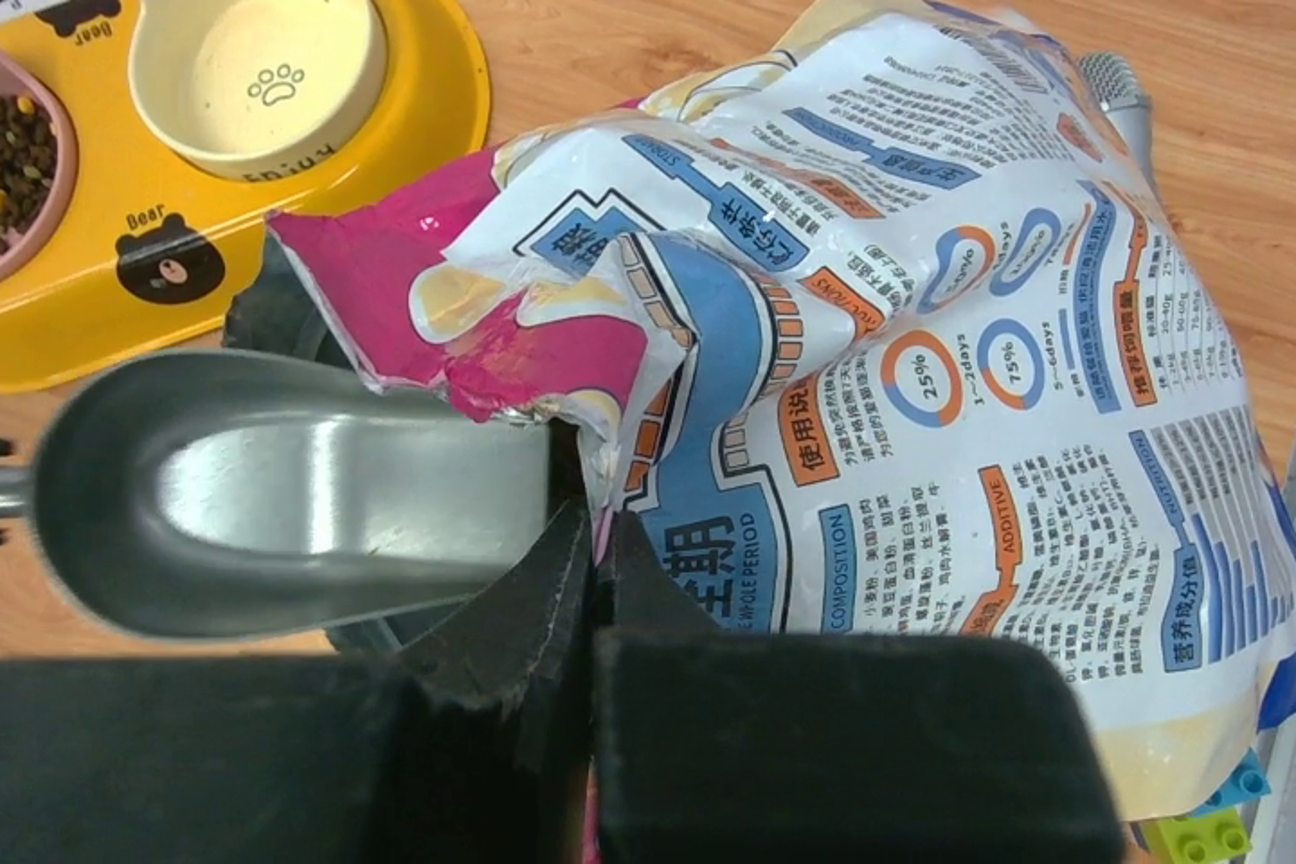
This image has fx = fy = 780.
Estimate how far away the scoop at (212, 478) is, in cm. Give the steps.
Physical size ≈ 8.0 cm
Edges: (212, 351), (212, 638)
Size in the image = 638 − 351 = 287 px
Depth = focal length × physical size ÷ size in the image = 780 × 8.0 ÷ 287 = 21.7 cm
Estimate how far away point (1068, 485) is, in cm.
16.1
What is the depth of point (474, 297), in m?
0.18
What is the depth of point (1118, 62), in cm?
37.3
